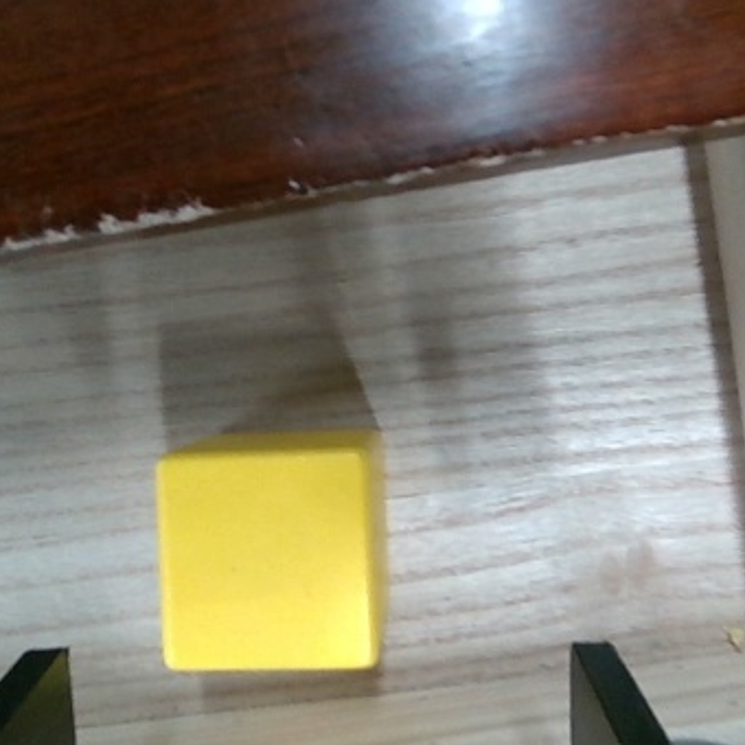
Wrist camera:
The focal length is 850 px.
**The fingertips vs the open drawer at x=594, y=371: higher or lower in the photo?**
lower

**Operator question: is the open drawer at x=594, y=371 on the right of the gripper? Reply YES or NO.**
YES

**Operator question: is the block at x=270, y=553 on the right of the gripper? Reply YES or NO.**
NO

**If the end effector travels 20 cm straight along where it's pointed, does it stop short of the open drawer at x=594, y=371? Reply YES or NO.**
NO

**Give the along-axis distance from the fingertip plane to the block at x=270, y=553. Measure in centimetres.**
about 2.8 cm

